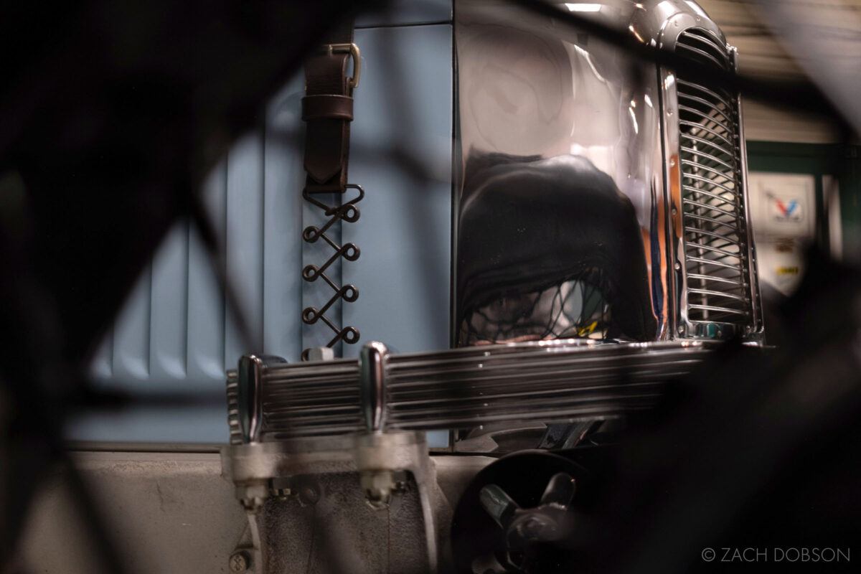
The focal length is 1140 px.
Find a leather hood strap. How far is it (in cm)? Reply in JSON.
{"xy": [328, 110], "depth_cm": 107.2}
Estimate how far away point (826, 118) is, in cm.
74.8
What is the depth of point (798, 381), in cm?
82.3
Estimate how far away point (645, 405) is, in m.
0.824
